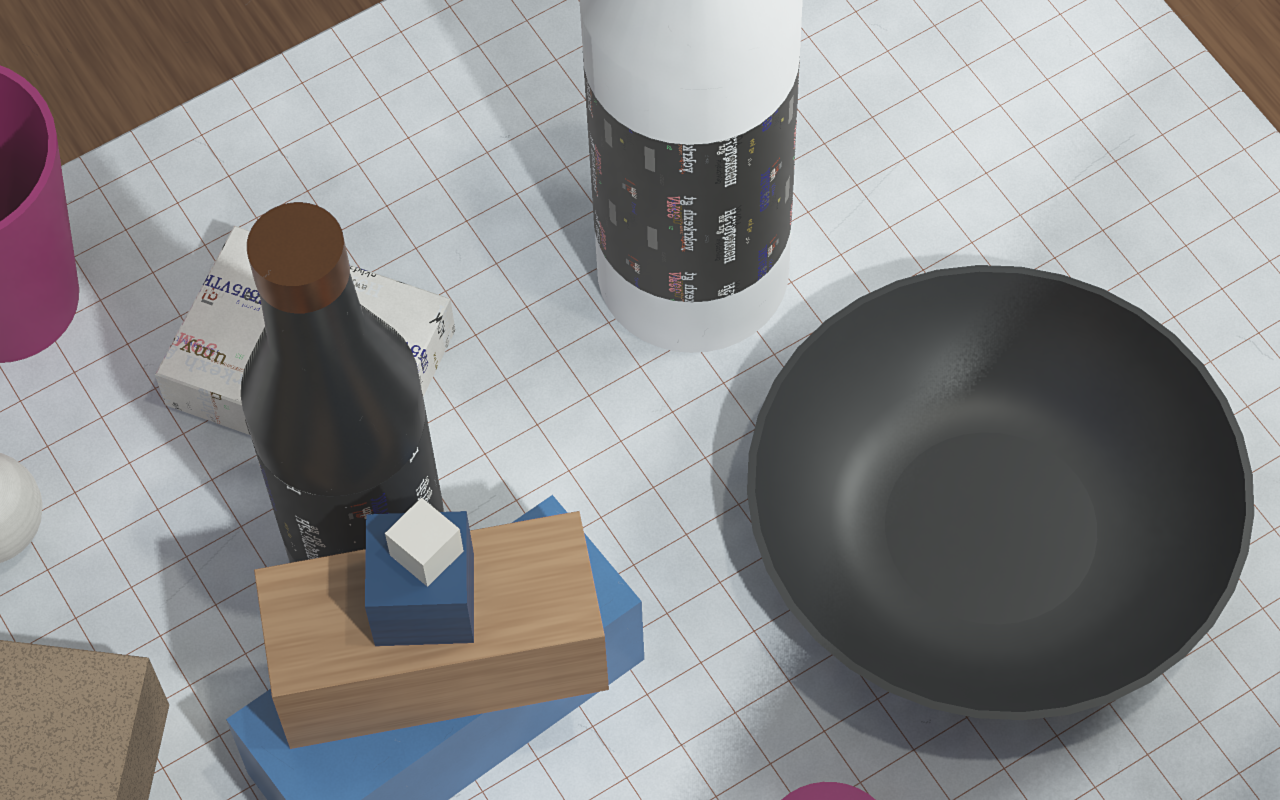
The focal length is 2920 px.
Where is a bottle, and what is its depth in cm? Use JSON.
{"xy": [329, 392], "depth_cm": 94.2}
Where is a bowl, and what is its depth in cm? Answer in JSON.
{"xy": [1000, 492], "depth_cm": 110.2}
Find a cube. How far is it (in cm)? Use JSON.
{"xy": [424, 542], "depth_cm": 93.4}
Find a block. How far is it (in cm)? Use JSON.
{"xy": [433, 683], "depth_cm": 98.0}
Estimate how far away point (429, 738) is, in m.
1.008
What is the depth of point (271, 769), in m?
1.004
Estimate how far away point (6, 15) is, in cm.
216.0
